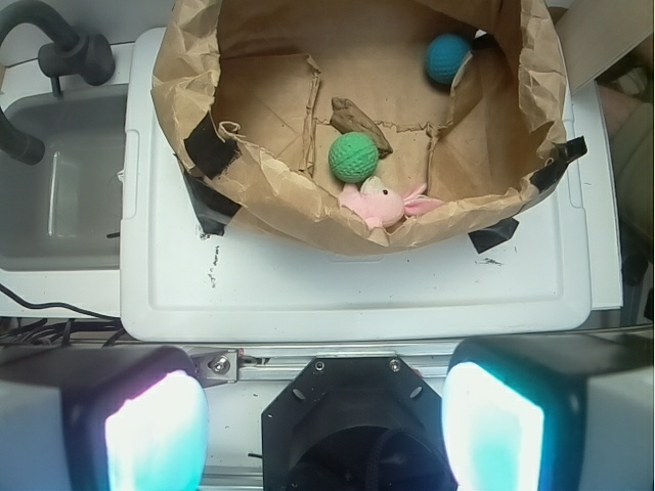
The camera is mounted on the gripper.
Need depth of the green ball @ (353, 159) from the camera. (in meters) Around 0.252 m
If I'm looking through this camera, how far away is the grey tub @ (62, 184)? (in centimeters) Around 36.8 cm
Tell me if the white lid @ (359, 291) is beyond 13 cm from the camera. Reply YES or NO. YES
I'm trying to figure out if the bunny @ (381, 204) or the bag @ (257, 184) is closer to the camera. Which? The bag
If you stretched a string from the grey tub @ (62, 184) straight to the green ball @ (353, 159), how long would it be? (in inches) Around 13.2 in
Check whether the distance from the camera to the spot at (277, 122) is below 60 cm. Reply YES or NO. YES
